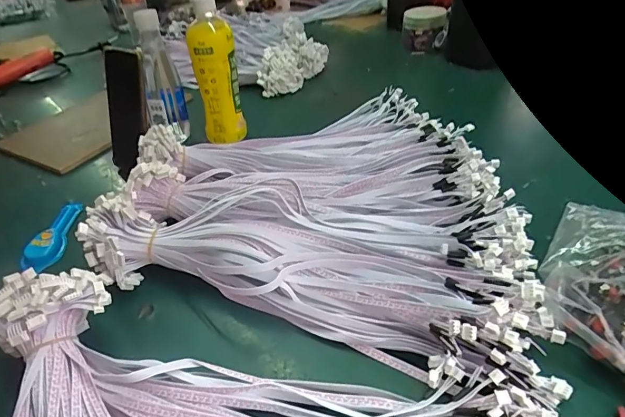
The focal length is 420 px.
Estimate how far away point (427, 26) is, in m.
0.801
